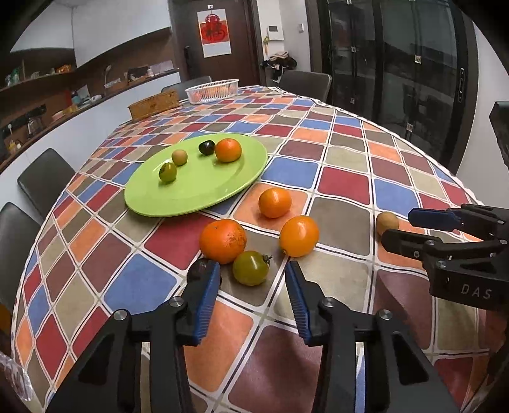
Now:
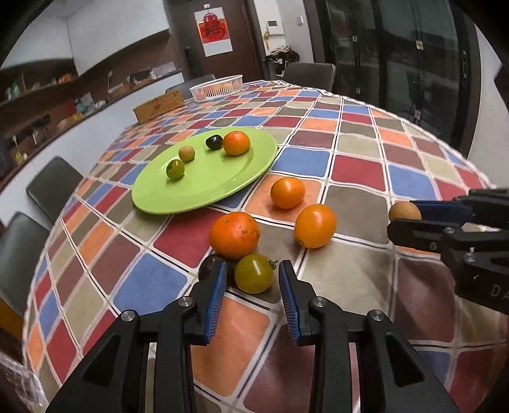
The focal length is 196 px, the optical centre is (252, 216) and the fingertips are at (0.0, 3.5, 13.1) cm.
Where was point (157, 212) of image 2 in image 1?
[149, 214]
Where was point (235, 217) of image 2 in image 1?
[224, 224]
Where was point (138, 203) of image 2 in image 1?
[130, 203]
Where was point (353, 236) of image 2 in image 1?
[335, 247]
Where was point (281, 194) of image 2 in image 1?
[268, 204]
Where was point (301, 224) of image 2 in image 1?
[286, 233]
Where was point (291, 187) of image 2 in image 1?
[278, 198]
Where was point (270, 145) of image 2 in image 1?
[261, 153]
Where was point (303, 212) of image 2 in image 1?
[288, 222]
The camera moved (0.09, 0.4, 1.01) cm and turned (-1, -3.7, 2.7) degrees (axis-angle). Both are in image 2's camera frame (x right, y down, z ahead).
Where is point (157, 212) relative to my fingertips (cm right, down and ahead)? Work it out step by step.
Same point in image 1: (149, 214)
Lens distortion: too large to triangulate
Depth by eye ~ 19.4 cm
Right of the camera ~ -10.2 cm
Down from the camera ~ -0.4 cm
Offset = (right, down, depth) - fingertips = (-10.2, -0.4, 19.4) - (0.0, 3.5, 13.1) = (-10.2, -3.9, 6.3) cm
Would the fingertips close on that exact spot? no
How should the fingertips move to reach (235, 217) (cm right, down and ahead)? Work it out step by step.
Same point in image 1: (224, 224)
Lens distortion: small
Corrected for the turn = (224, 224) rotated by (1, 3.7, -2.7) degrees = (237, 222)
Disparity in y = 222 - 217 = 5 px, too small to triangulate
Depth by eye ~ 15.1 cm
Right of the camera = (x - centre x) * depth / focal length = (235 - 252) * 15.1 / 196 = -1.3 cm
Down from the camera = (y - centre y) * depth / focal length = (217 - 216) * 15.1 / 196 = 0.1 cm
Offset = (right, down, depth) - fingertips = (-1.3, 0.1, 15.1) - (0.0, 3.5, 13.1) = (-1.3, -3.4, 2.0) cm
Would the fingertips close on that exact spot? no
